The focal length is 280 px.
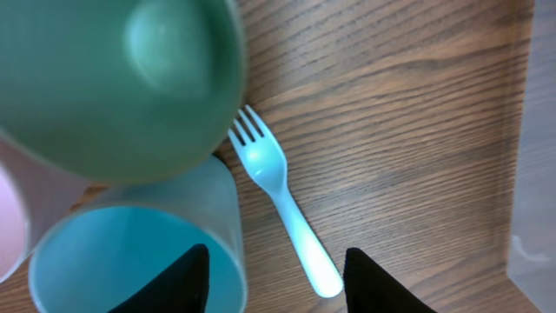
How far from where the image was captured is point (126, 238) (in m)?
0.146

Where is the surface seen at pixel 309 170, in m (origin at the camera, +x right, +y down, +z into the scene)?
(0.020, 0.008, 0.180)

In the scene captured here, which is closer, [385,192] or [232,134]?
[232,134]

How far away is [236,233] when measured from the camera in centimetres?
11.5

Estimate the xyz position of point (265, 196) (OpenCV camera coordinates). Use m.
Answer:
(-0.009, 0.026, 0.185)

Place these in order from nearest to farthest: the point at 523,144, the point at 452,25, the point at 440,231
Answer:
the point at 452,25 → the point at 523,144 → the point at 440,231

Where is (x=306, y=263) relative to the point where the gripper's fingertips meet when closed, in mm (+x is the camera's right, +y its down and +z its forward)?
(20, 41, 104)

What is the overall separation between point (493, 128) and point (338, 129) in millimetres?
100

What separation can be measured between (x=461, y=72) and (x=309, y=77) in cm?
8.9

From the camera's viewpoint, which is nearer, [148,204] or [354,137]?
[148,204]

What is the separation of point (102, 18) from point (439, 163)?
0.208m

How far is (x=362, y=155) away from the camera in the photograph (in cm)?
17.8

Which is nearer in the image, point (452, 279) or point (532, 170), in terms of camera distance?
point (532, 170)

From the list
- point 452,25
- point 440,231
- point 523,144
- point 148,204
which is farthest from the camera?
point 440,231

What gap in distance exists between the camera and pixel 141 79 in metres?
0.149

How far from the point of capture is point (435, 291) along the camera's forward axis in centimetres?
22.7

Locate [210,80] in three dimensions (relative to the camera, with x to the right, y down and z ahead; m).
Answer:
(-0.038, -0.043, 0.156)

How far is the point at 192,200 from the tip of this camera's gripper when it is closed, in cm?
3.6

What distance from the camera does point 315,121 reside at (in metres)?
0.168

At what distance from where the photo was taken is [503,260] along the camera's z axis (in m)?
0.219

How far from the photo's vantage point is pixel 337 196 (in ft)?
0.618

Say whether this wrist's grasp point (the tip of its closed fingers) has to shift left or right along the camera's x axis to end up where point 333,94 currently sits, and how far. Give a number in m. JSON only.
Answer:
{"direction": "right", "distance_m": 0.032}

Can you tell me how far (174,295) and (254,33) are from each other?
0.129 meters

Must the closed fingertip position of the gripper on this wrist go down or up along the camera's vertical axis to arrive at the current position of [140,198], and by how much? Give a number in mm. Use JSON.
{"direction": "up", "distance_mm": 20}

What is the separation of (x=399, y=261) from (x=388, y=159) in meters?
0.086

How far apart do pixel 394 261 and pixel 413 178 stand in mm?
69

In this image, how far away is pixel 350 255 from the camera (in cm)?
8.9
